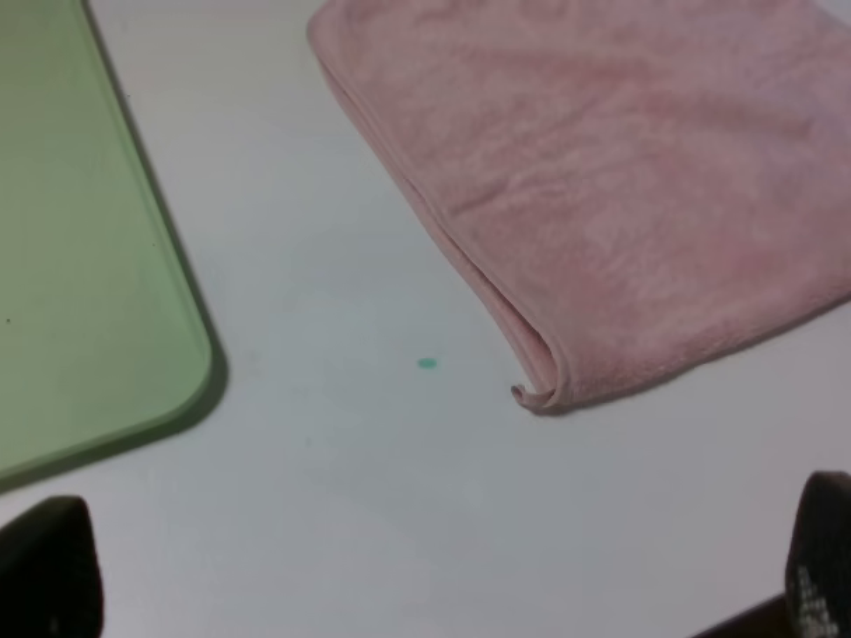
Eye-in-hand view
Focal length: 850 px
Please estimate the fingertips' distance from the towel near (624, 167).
401 millimeters.
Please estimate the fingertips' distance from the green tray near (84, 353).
318 millimeters.
